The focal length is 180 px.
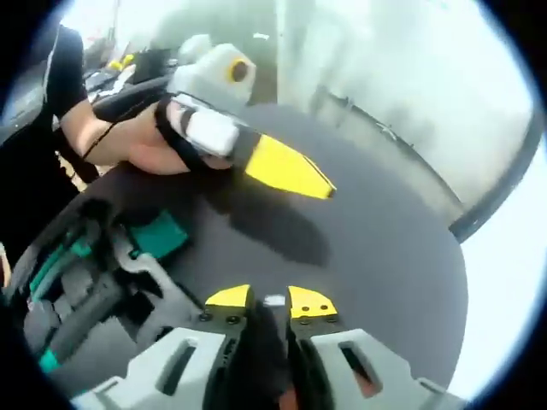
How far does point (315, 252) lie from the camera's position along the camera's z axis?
178 mm

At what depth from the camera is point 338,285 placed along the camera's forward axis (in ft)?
0.520

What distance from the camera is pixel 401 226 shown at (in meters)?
0.244

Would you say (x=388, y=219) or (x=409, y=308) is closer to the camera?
(x=409, y=308)

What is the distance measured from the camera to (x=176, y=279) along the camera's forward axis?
12.6cm

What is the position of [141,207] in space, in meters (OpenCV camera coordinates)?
(-0.138, 0.003, 0.156)

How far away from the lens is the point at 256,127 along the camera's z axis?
1.049 feet

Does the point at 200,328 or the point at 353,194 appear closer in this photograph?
the point at 200,328

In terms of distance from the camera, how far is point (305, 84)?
0.496m

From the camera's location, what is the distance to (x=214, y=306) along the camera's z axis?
3.16 inches

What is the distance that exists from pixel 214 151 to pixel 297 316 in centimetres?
10.7

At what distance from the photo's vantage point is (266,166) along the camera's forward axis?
111 millimetres

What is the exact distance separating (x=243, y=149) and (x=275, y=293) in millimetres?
117

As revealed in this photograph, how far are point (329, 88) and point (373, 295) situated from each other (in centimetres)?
57.0

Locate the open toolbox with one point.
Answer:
(85,289)

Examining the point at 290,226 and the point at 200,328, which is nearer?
the point at 200,328

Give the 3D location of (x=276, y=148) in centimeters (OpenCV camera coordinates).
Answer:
(0.3, -3.5, 10.8)

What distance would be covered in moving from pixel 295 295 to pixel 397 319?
6.68 inches

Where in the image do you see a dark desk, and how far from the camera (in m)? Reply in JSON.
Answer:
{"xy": [376, 256], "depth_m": 0.192}
